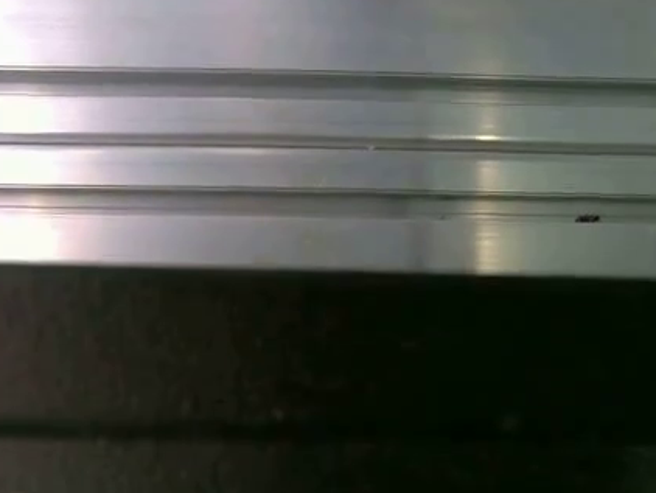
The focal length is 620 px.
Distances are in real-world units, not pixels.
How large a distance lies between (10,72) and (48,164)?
1.30 inches

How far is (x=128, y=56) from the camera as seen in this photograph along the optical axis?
20.8 cm

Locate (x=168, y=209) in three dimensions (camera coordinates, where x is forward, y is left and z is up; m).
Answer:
(0.211, 0.055, 0.013)

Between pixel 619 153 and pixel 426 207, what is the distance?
0.232 feet

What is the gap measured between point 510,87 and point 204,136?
0.11m

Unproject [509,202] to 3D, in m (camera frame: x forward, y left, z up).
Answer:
(0.223, -0.063, 0.015)

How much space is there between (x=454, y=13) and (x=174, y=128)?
10.3 centimetres

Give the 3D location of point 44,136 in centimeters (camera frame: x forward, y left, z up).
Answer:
(20.8, 9.8, 3.8)

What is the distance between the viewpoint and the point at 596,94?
0.741ft

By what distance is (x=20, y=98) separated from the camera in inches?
8.13

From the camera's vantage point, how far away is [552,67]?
223 mm

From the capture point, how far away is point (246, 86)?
21.4cm

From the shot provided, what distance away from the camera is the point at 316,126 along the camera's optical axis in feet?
0.71

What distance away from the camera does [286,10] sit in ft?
0.70

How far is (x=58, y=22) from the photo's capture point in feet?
0.68

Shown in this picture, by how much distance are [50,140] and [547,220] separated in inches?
6.91

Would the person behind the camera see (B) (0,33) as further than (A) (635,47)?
No

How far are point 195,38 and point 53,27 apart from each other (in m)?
0.05

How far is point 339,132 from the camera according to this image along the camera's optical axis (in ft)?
0.71
